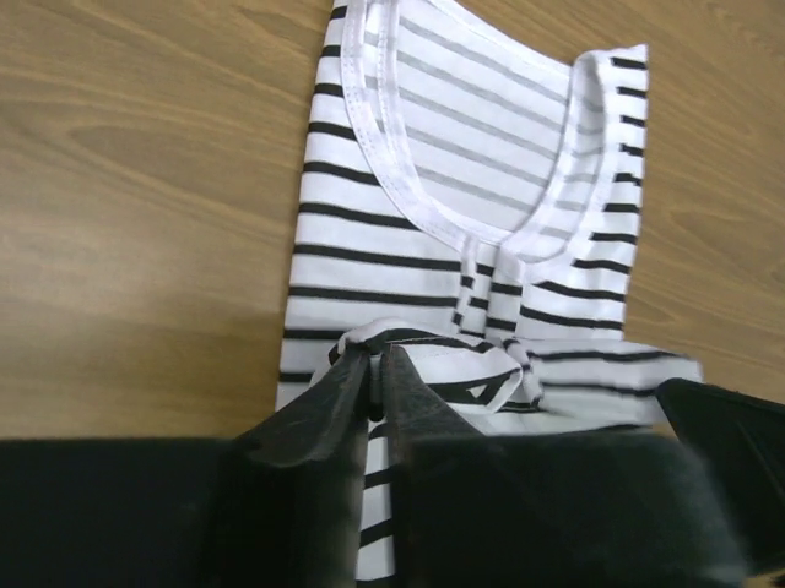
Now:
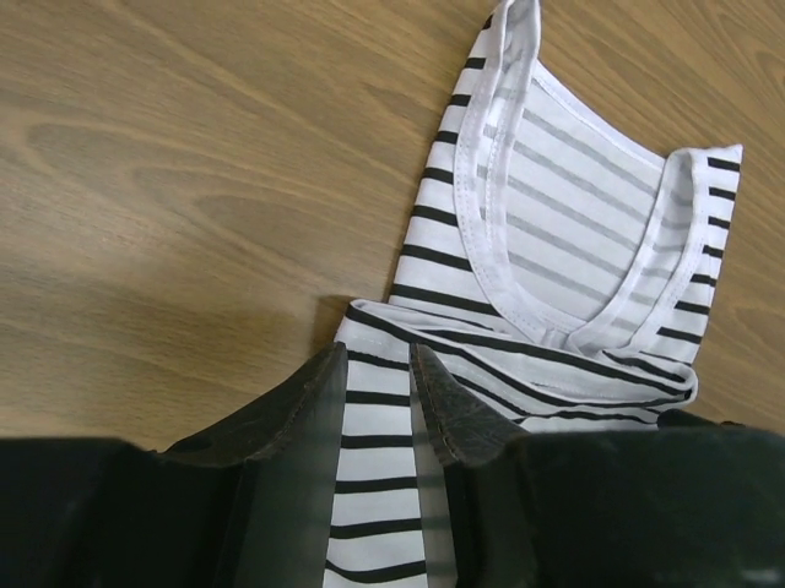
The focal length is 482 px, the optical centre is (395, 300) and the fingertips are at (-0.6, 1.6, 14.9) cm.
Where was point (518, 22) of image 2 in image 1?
out of view
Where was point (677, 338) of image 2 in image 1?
[611, 241]
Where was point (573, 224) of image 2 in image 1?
[483, 136]
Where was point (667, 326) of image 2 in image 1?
[599, 230]
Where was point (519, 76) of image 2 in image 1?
out of view
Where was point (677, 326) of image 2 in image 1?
[609, 228]
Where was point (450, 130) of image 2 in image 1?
[333, 43]
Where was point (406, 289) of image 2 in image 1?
[314, 208]
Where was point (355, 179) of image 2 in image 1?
[241, 102]
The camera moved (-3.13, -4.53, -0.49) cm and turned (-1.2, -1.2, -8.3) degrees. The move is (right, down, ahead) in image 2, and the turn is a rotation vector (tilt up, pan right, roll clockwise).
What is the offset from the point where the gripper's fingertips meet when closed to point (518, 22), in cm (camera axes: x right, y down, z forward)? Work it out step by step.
In image 1: out of view, so can't triangulate
Estimated depth ≈ 21.2 cm
Right of the camera ≈ 5.5 cm
Down from the camera ≈ -12.4 cm
Offset = (right, down, depth) − fingertips = (5.5, -12.4, 21.2) − (-0.6, 1.6, 14.9) = (6.1, -14.0, 6.3) cm
Between the fingers? no
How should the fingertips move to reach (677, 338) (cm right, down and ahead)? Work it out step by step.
In image 1: (611, 241)
Lens distortion: small
Corrected for the turn = (611, 241) rotated by (1.2, 1.2, 8.3) degrees = (631, 263)
Shift in y = 263 − 338 = -75 px
Pixels from centre = 263 − 300 = -37 px
Depth = (focal length × move down − pixels from centre × move ahead) ÷ shift = (482 × (-4.53) − (-37) × (-0.49)) ÷ (-75) = (-2183.46 − 18.13) ÷ (-75) = -2201.59 ÷ (-75) = 29.4 cm
Right of the camera ≈ 17.4 cm
Down from the camera ≈ 2.3 cm
Offset = (right, down, depth) − fingertips = (17.4, 2.3, 29.4) − (-0.6, 1.6, 14.9) = (18.0, 0.7, 14.5) cm
Between the fingers? no
